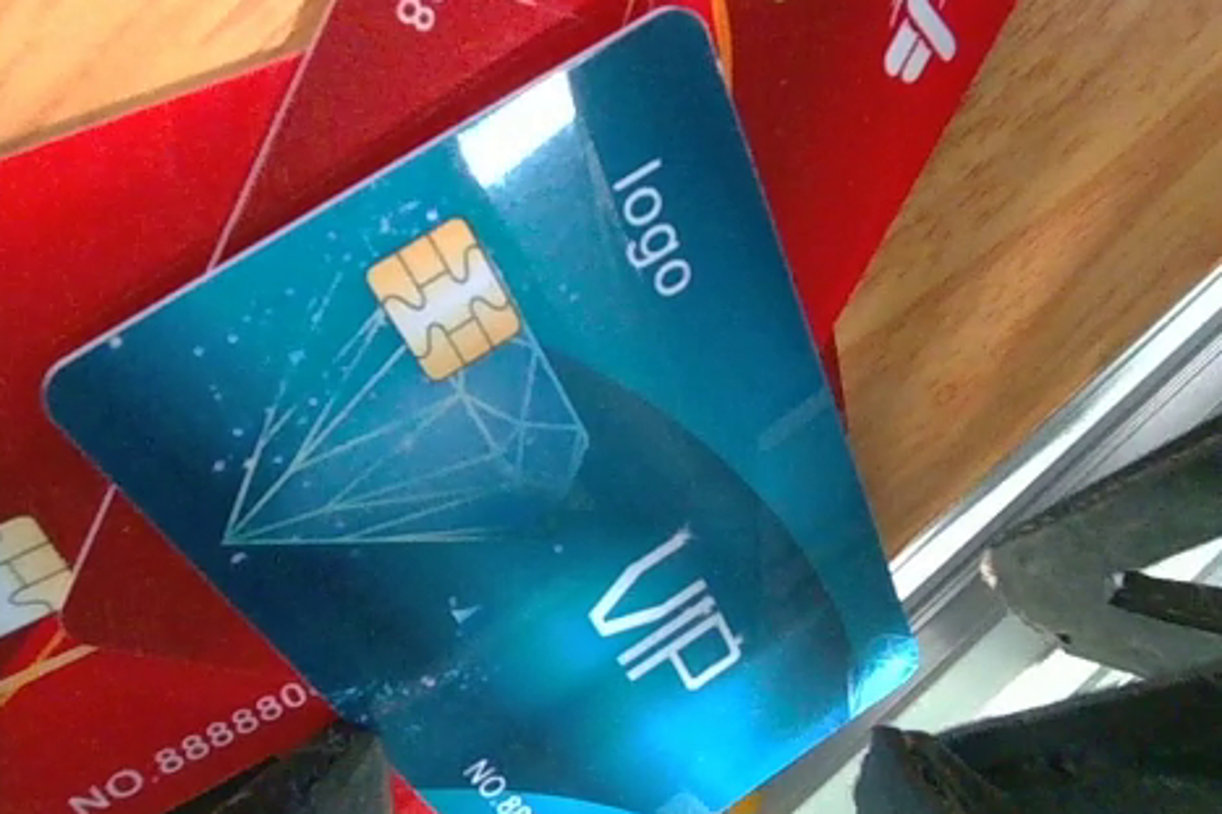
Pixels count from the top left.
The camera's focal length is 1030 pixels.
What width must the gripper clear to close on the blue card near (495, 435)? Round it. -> 5 cm
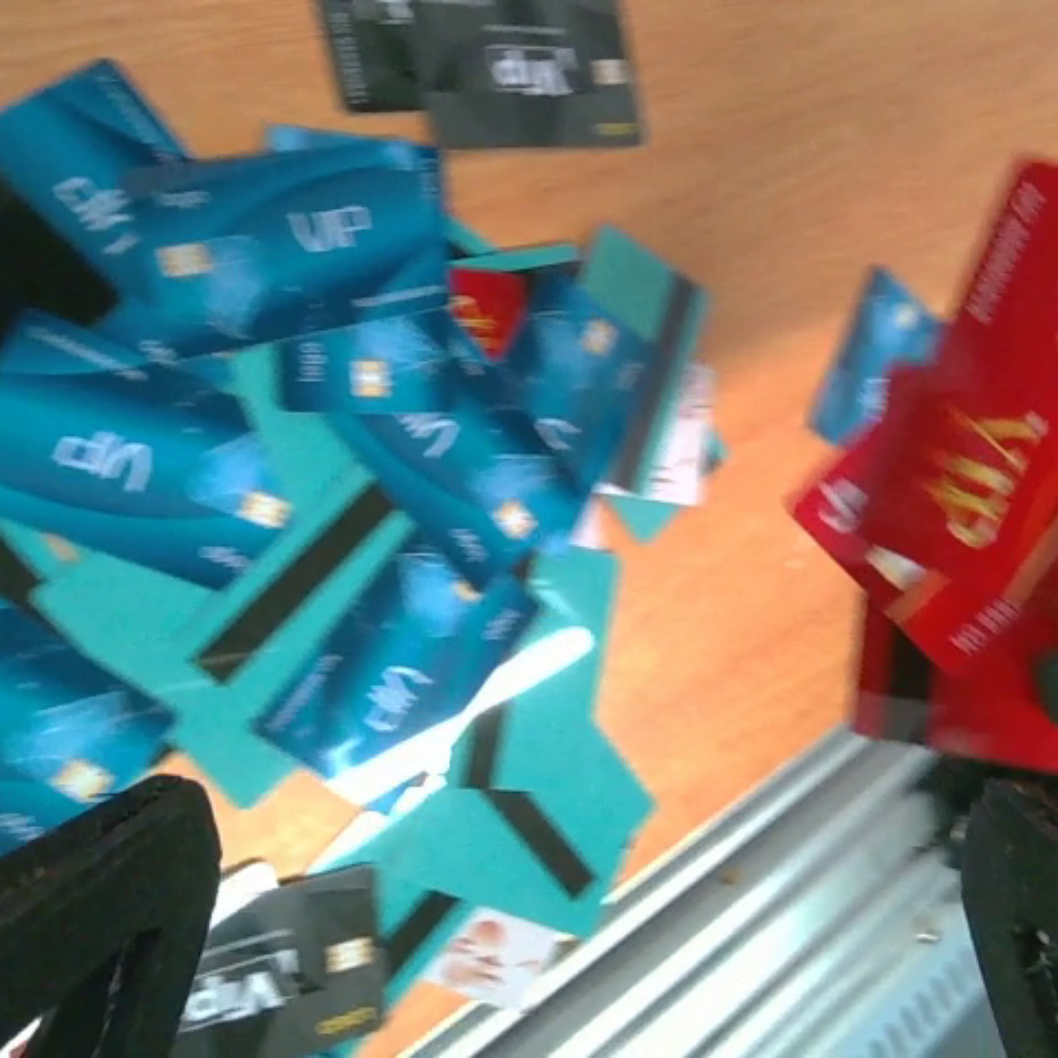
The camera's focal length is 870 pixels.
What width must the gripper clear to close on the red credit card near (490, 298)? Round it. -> 2 cm
